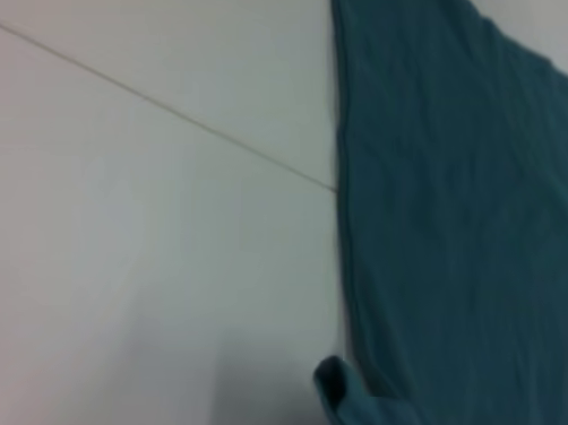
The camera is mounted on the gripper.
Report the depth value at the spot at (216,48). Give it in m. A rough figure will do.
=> 0.38 m
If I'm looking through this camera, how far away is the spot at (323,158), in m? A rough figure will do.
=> 0.39 m
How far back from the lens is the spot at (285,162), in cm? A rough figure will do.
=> 37 cm
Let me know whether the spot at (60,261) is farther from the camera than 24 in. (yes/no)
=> No
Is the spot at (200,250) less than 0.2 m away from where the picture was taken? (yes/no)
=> No
